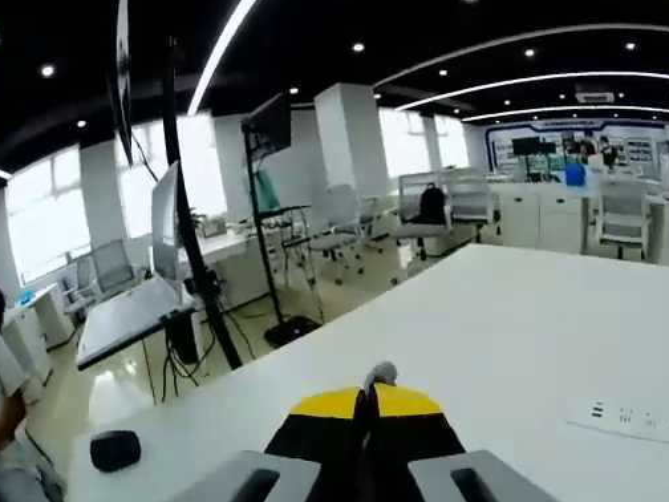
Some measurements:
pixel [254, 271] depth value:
299.1 cm
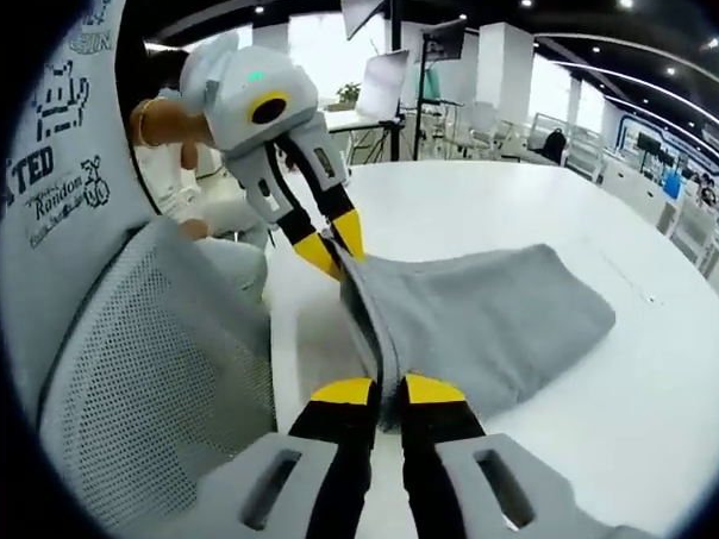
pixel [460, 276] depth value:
27.8 cm
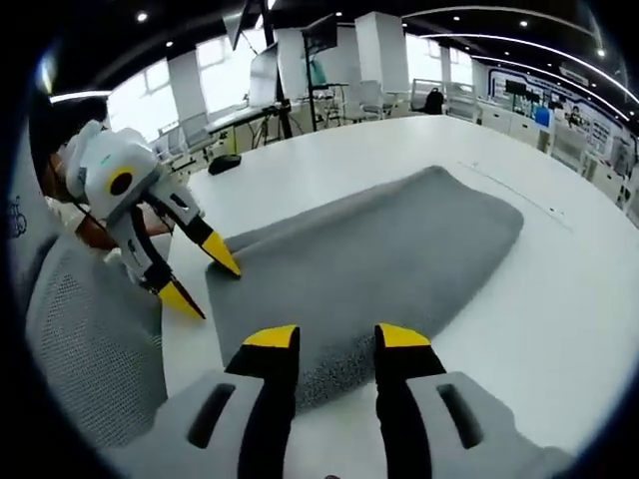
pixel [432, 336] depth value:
13.6 cm
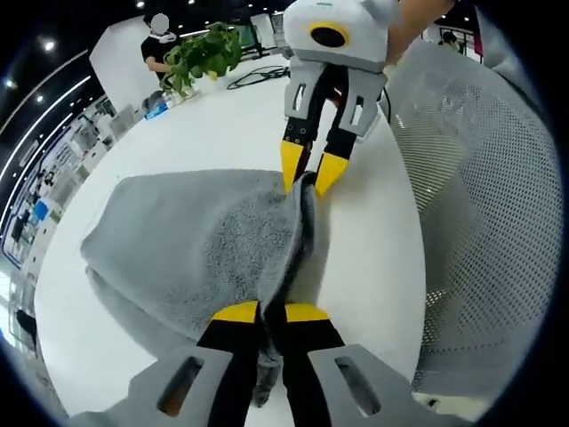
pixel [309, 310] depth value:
9.2 cm
